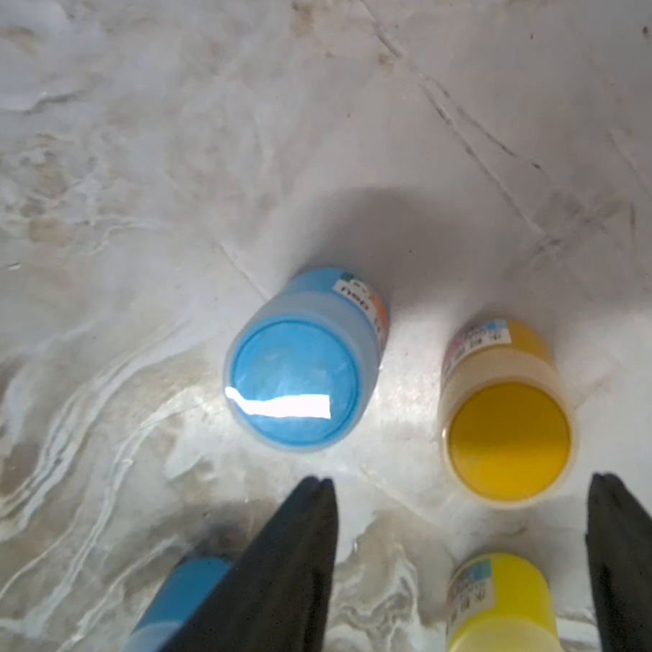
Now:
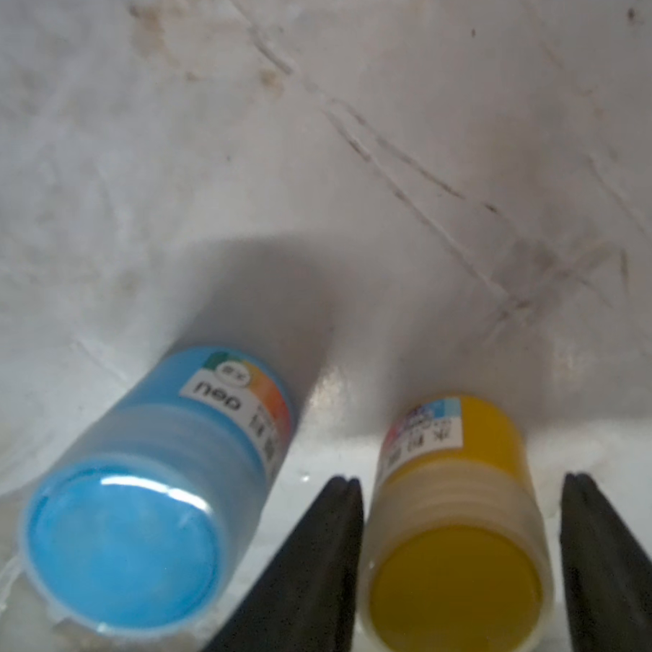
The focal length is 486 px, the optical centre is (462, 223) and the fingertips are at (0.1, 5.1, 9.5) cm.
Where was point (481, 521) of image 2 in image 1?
[529, 381]
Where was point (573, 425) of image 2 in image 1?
[589, 343]
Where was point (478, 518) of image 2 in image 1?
[527, 379]
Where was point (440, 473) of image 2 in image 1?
[497, 356]
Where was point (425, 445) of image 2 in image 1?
[484, 342]
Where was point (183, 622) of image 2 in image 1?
[325, 443]
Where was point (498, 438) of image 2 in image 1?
[534, 338]
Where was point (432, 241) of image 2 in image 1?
[491, 188]
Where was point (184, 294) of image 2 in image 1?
[303, 214]
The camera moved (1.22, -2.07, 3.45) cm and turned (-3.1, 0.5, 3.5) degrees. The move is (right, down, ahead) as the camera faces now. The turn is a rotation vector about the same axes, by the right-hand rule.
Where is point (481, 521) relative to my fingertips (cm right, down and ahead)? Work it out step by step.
Same point in image 1: (529, 381)
Lens distortion: small
Corrected for the turn = (529, 381) rotated by (3.1, -0.5, -3.5) degrees = (532, 348)
Parallax in y = 348 - 521 = -173 px
Pixels from centre = 348 - 223 = 125 px
Depth = (focal length * move down - pixels from centre * move ahead) / parallax = (486 * (-2.07) - 125 * 3.45) / (-173) = (-1006.02 - 431.25) / (-173) = -1437.27 / (-173) = 8.3 cm
Right of the camera ~ 0.3 cm
Down from the camera ~ 4.8 cm
From the fingertips = (right, down, depth) - fingertips = (0.3, 4.8, 8.3) - (0.1, 5.1, 9.5) = (0.2, -0.3, -1.2) cm
If I closed now, would that point be between the fingertips? yes
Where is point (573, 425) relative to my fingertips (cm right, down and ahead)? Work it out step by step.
Same point in image 1: (589, 343)
Lens distortion: small
Corrected for the turn = (589, 343) rotated by (3.1, -0.5, -3.5) degrees = (589, 308)
Parallax in y = 308 - 425 = -117 px
Pixels from centre = 308 - 223 = 85 px
Depth = (focal length * move down - pixels from centre * move ahead) / parallax = (486 * (-2.07) - 85 * 3.45) / (-117) = (-1006.02 - 293.25) / (-117) = -1299.27 / (-117) = 11.1 cm
Right of the camera ~ 2.5 cm
Down from the camera ~ 4.3 cm
From the fingertips = (right, down, depth) - fingertips = (2.5, 4.3, 11.1) - (0.1, 5.1, 9.5) = (2.4, -0.8, 1.6) cm
If I closed now, would that point be between the fingertips? no
